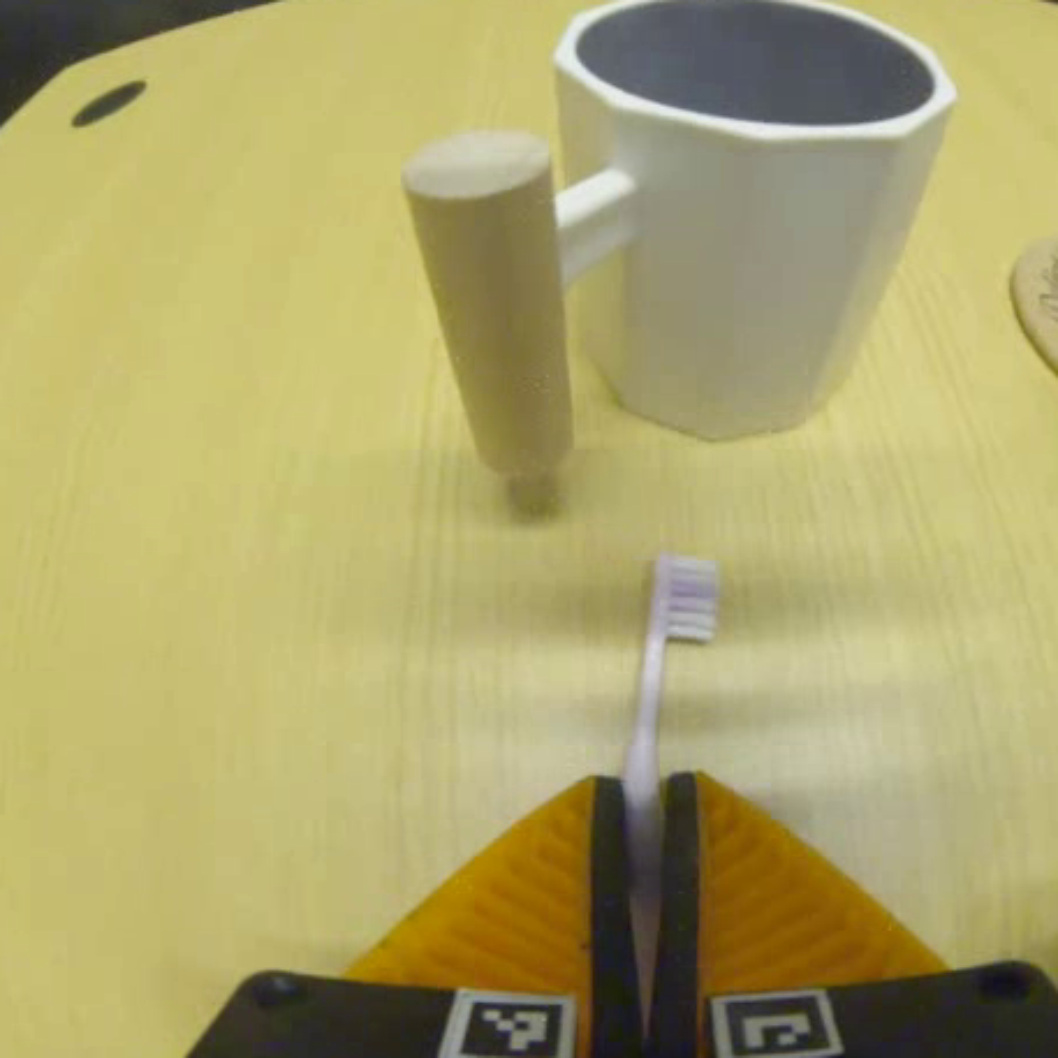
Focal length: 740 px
(1) Set the gripper width for the wooden peg handle at pixel (485,170): how wide is it in centimeters? Leave out the unit.
Solution: 2.2
(2) Tell me the distance from the viewpoint to the wooden peg handle at pixel (485,170). Answer in centimeters. Leave out the unit.
Solution: 10.4
(3) Between the white cup at pixel (751,105) and the toothbrush at pixel (679,621), what's the distance in centimeters? Leave out the unit.
Solution: 15.3
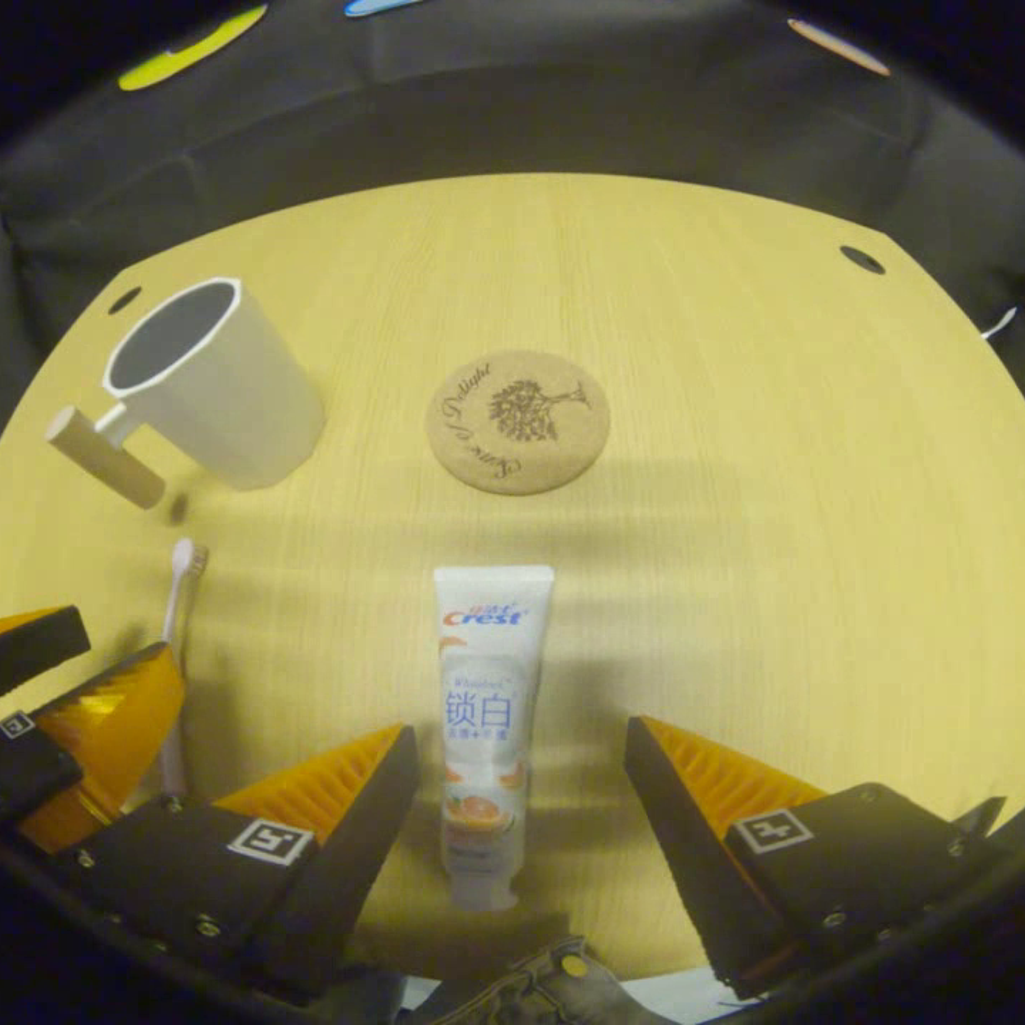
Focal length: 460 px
(4) Set the gripper width for the round cork coaster at pixel (517,417): how wide is it in centimeters? Leave out the unit.
Solution: 9.5
(5) Tell me the distance from the viewpoint to the cup at pixel (207,382). Answer in centimeters. Leave out the unit.
Solution: 14.3
(6) Between the cup at pixel (207,382) and the round cork coaster at pixel (517,417), what's the distance in centimeters? Leave out the unit.
Solution: 14.9
